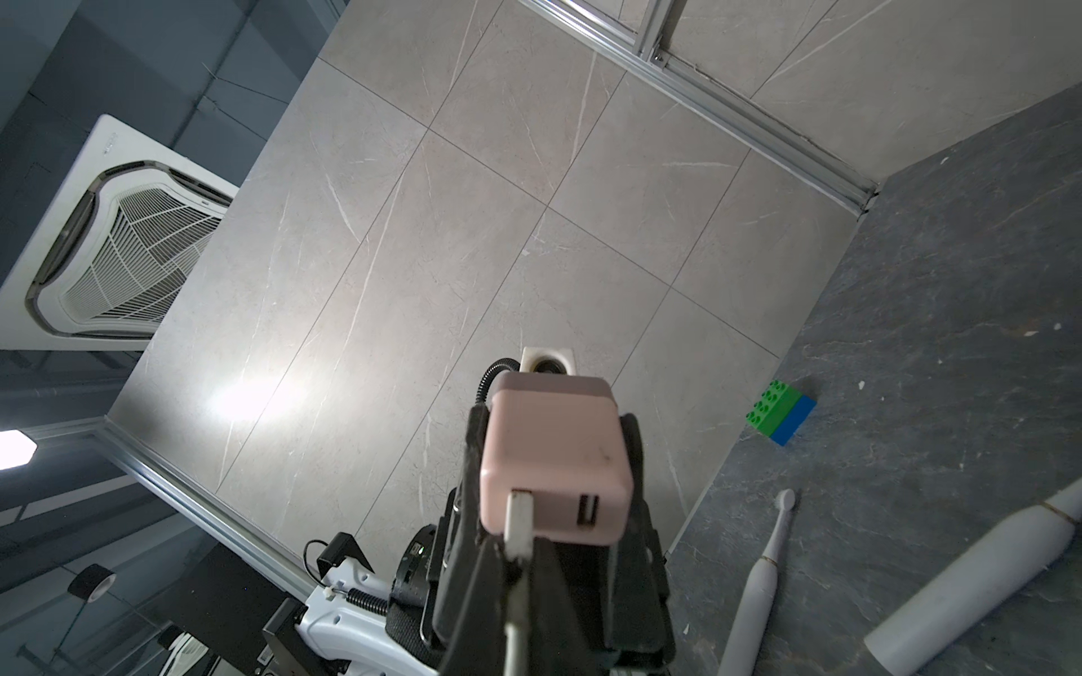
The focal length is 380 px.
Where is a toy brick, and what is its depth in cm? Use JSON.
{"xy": [781, 412], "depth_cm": 46.3}
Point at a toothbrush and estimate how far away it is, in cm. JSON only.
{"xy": [762, 584], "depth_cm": 37.3}
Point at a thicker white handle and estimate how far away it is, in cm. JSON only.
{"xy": [965, 578], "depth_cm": 23.7}
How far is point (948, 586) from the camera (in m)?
0.243
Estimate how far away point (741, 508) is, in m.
0.478
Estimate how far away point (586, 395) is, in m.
0.117
